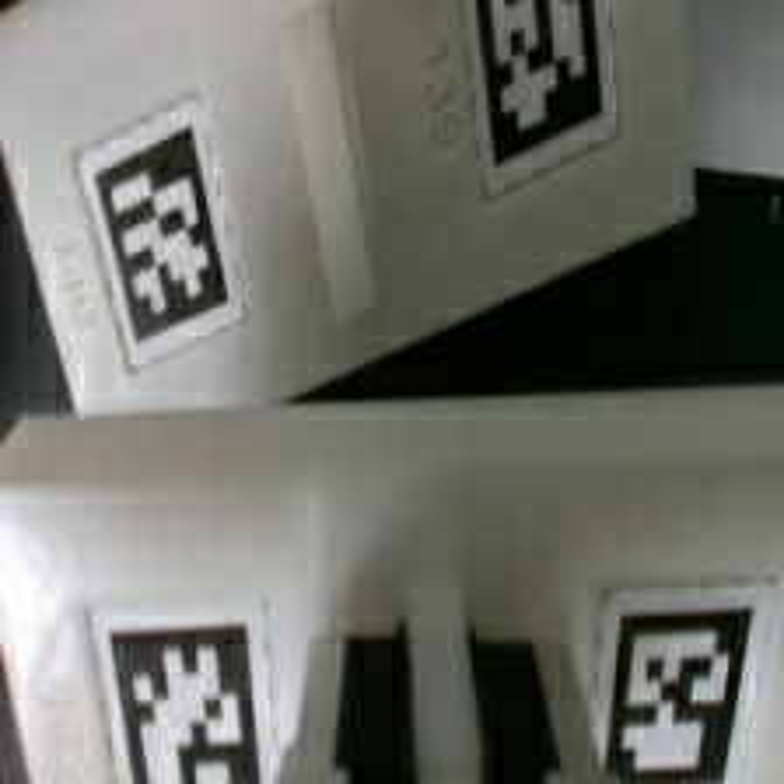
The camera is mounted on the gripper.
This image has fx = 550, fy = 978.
Need depth of the square tag at column 152, row 190 from the camera. No need to be exact. Reply in plain English.
Answer:
From where the picture was taken, the square tag at column 152, row 190 is about 11 cm away.
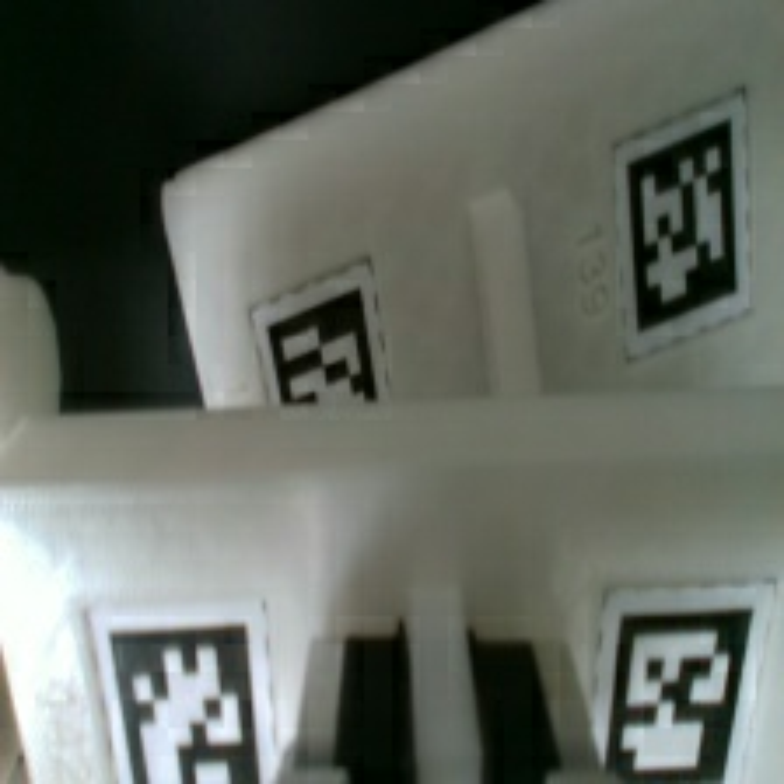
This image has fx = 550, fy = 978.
Need depth of the square tag at column 680, row 187 from the camera. No need to be exact. Reply in plain English.
Answer:
From where the picture was taken, the square tag at column 680, row 187 is about 11 cm away.
